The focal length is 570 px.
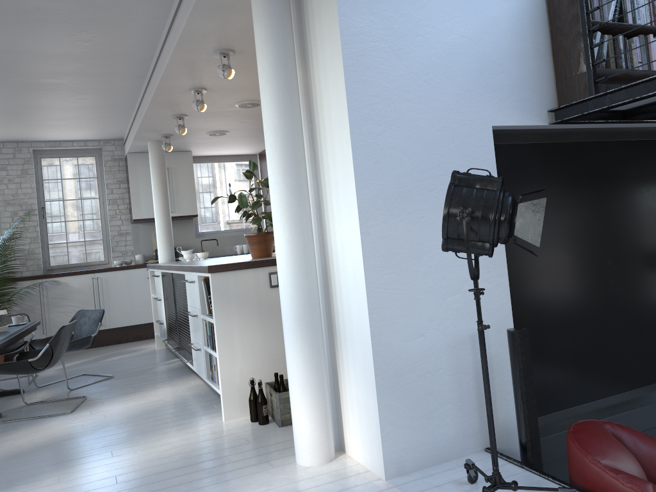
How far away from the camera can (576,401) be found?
3.76 meters

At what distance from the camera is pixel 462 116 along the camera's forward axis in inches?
133

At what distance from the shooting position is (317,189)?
3.54m

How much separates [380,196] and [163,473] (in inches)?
83.8

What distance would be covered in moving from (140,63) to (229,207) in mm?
4660

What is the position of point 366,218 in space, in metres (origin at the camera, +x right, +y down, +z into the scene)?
(0.21, -0.03, 3.08)

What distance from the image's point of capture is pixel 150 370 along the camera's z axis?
656 centimetres

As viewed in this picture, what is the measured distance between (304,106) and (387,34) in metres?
0.71

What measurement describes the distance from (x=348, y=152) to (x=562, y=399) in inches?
85.8

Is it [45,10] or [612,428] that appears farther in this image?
[45,10]

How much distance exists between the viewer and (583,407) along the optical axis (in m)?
3.78

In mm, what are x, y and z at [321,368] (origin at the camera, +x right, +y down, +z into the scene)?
(-36, 865, 3377)

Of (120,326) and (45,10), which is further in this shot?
(120,326)

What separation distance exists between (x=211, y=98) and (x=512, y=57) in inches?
147

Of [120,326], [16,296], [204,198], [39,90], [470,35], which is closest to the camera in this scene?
[470,35]

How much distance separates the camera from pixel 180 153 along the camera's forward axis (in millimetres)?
9470

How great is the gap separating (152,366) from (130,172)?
361 centimetres

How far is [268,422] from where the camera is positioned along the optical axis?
4181 mm

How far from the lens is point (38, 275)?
8.58 metres

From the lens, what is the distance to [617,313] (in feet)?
13.0

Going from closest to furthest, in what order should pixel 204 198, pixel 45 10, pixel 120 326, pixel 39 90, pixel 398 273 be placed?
pixel 398 273 → pixel 45 10 → pixel 39 90 → pixel 120 326 → pixel 204 198

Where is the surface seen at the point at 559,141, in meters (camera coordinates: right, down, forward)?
(1.57, -0.55, 3.84)

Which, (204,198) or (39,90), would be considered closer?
(39,90)
